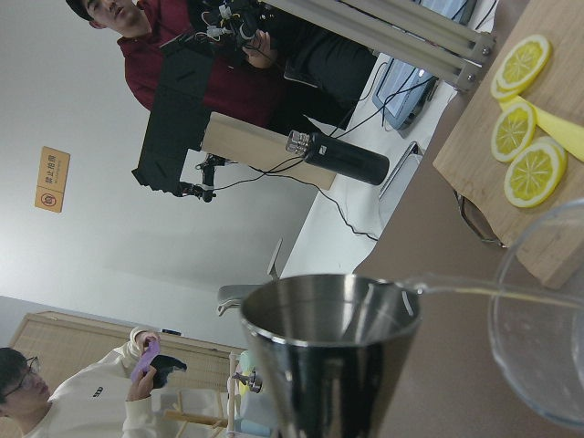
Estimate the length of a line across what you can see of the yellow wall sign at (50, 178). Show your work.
Real size ~ 15.9 cm
Edges: (38, 177), (66, 181)
Size in the image = sqrt((66 - 38)**2 + (181 - 177)**2) = 28 px
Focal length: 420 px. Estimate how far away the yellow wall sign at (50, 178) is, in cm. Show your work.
Depth = focal length * real size / size in the image = 420 * 15.9 / 28 = 238.5 cm
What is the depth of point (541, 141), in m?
0.372
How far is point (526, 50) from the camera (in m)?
0.418
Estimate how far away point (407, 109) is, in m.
0.870
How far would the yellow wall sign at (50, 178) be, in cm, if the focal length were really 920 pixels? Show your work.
Depth = focal length * real size / size in the image = 920 * 15.9 / 28 = 522.4 cm
